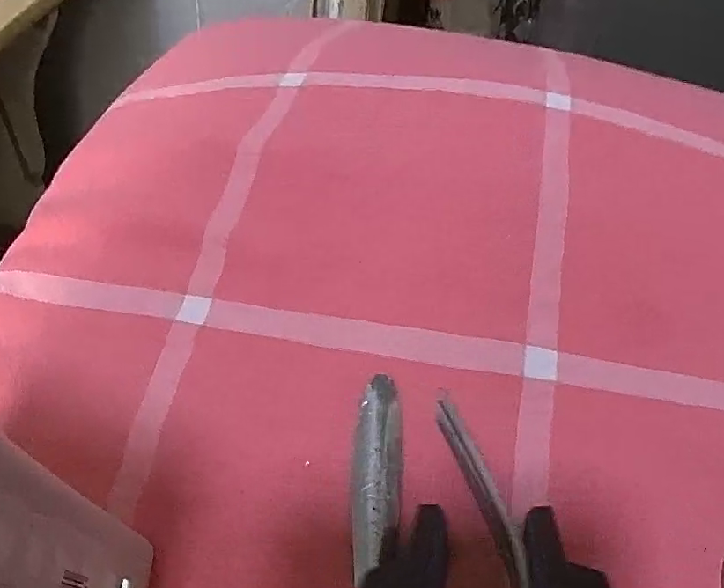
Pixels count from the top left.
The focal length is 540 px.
1. Estimate how far from the lens pixel (84, 562) is. Round it.
About 3 in.
2. Which one is farther, camera-wise: pixel (579, 270) or pixel (583, 554)?
Pixel (579, 270) lies farther out.
3. Which is nearer to us in this shot, pixel (304, 582) or pixel (52, 214)?
It's pixel (304, 582).
4. What distance is pixel (336, 481) from the camera at? Round it.
5 in or so.
5. Find the distance between pixel (137, 40) and the camera. Round it.
That's 24 in.
